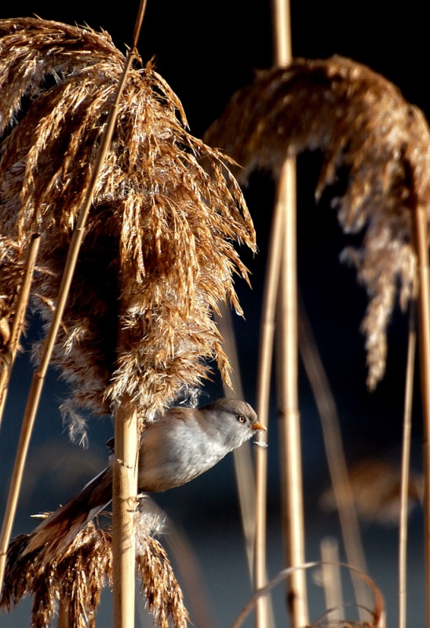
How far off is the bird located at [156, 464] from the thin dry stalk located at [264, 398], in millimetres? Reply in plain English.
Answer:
The direct distance between the thin dry stalk located at [264, 398] and the bird located at [156, 464] works out to 88 millimetres.
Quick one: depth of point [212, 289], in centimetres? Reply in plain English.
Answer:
The distance between the lens and point [212, 289] is 50 centimetres.
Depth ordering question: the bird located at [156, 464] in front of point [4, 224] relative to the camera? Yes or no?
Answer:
no
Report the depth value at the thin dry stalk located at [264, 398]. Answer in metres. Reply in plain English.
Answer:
The camera sees the thin dry stalk located at [264, 398] at a depth of 0.55 metres.
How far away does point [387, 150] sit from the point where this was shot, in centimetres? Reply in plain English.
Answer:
The range from the camera to point [387, 150] is 42 centimetres.
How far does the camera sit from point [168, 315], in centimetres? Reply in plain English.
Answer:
The distance between the lens and point [168, 315] is 48 centimetres.
